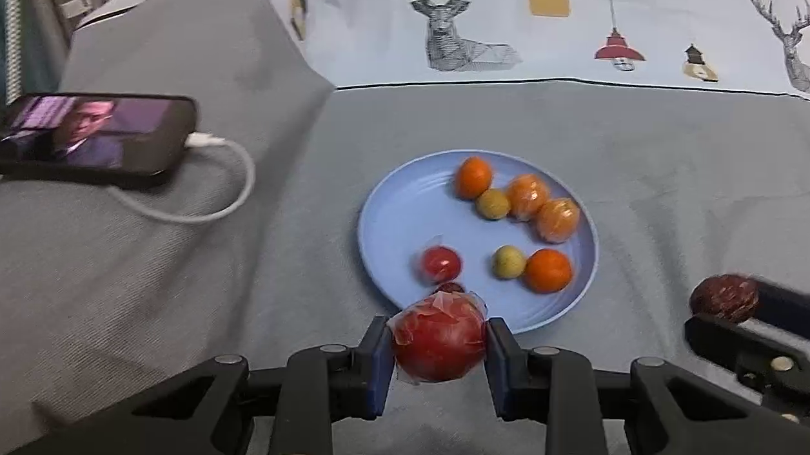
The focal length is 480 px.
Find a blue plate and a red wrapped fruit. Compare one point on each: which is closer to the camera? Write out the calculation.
Blue plate: at (391, 227), depth ≈ 40.6 cm
Red wrapped fruit: at (439, 341), depth ≈ 13.6 cm
Depths: 13.6 < 40.6
Answer: red wrapped fruit
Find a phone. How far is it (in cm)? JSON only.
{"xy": [88, 134], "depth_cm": 23.5}
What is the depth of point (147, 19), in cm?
35.4
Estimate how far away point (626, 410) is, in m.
0.09
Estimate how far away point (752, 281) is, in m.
0.17
